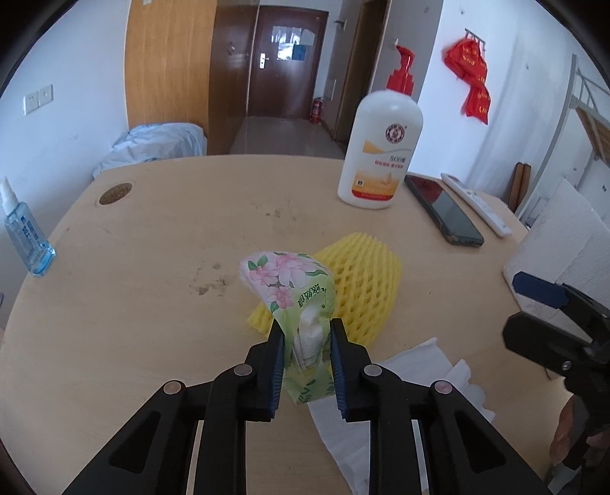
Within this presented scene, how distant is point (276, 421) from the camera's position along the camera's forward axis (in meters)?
0.116

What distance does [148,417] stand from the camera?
4.9cm

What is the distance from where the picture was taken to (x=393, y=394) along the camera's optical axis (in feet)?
0.210

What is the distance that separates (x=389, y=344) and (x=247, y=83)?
12.651 feet

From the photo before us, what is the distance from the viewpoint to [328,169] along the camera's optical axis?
343 millimetres

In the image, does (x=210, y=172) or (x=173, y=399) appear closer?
(x=173, y=399)

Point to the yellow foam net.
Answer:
(362,284)

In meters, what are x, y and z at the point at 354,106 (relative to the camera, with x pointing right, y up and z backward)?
(0.562, 1.863, -2.262)

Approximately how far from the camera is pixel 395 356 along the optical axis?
15.3cm

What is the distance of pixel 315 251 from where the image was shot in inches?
8.54

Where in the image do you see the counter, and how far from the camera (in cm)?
(153,305), 15.3 cm

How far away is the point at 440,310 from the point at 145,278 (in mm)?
265

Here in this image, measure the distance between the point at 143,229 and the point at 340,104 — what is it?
9.743 feet

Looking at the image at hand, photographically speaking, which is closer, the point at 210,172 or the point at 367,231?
the point at 367,231

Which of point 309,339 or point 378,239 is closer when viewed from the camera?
point 309,339

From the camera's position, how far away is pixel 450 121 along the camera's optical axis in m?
1.167

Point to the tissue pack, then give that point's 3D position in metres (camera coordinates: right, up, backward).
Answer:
(294, 301), at (-0.006, -0.017, -0.108)

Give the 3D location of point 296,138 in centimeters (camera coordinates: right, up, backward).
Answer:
(-12.9, 155.3, -258.5)

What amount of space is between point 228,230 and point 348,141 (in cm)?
282.3

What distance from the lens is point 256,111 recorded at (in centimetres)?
313.4
